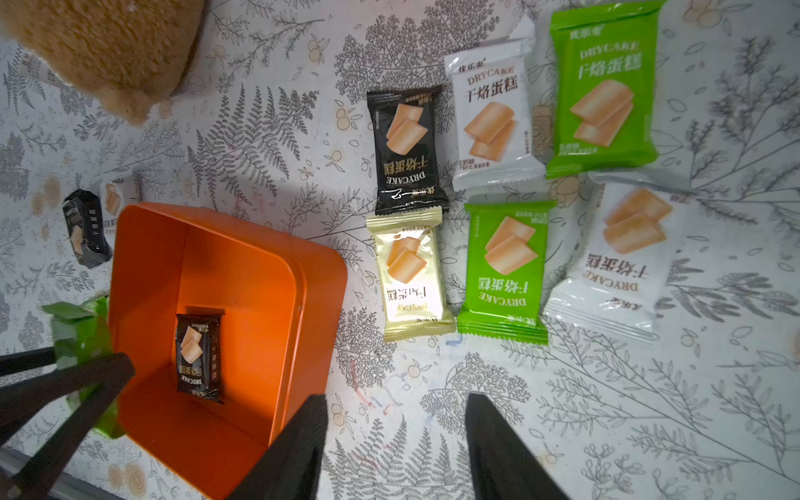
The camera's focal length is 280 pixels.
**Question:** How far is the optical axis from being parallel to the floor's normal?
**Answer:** 19°.

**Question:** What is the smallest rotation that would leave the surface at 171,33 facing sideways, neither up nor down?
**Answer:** 22°.

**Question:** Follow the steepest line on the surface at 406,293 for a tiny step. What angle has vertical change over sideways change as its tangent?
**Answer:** 7°.

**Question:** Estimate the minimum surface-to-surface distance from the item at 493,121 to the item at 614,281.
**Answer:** 2 centimeters.

